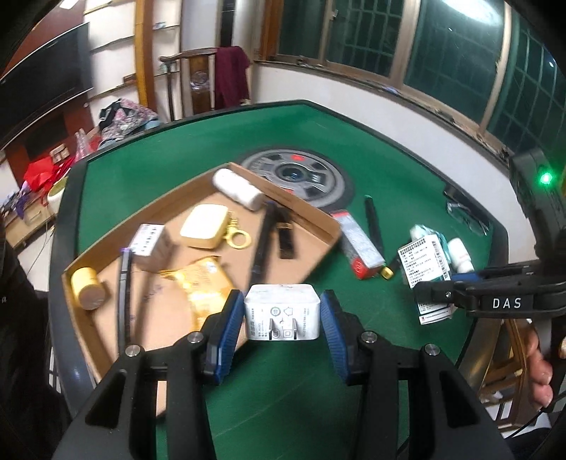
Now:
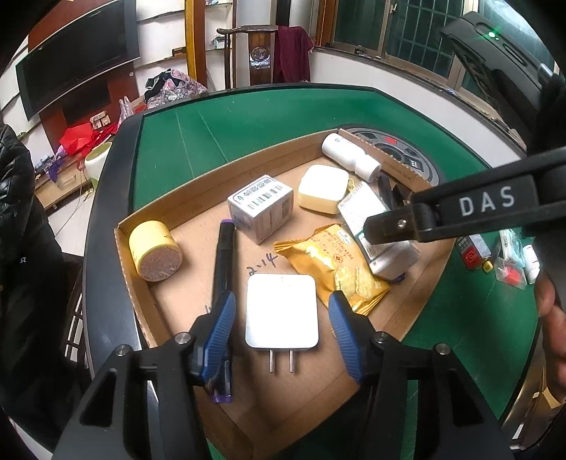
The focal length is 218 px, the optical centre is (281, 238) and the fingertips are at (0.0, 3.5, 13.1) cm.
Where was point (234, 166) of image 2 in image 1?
[136, 218]
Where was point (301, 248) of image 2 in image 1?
[175, 275]
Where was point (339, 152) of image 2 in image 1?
[225, 187]
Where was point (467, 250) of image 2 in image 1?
[354, 261]
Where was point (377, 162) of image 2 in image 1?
[259, 191]
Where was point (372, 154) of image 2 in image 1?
[256, 183]
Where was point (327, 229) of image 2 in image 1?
[198, 261]
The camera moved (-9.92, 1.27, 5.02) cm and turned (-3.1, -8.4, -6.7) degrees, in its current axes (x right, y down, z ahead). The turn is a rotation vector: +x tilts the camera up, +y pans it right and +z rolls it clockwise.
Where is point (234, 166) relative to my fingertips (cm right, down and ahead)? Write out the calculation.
In image 1: (136, 218)
Lens distortion: too large to triangulate
Depth by eye ≈ 20.9 cm
Right of the camera ≈ -4.8 cm
Down from the camera ≈ -7.3 cm
Offset = (right, down, depth) - fingertips = (-4.8, -7.3, 20.9) - (0.0, 3.5, 13.1) = (-4.8, -10.8, 7.8) cm
Between the fingers? no
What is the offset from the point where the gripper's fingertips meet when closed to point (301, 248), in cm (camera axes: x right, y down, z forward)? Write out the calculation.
In image 1: (175, 275)
Lens distortion: too large to triangulate
Depth by eye ≈ 15.0 cm
Right of the camera = (x - centre x) * depth / focal length = (301 - 281) * 15.0 / 218 = 1.4 cm
Down from the camera = (y - centre y) * depth / focal length = (248 - 238) * 15.0 / 218 = 0.7 cm
Offset = (right, down, depth) - fingertips = (1.4, 0.7, 15.0) - (0.0, 3.5, 13.1) = (1.4, -2.8, 1.9) cm
Between the fingers? no
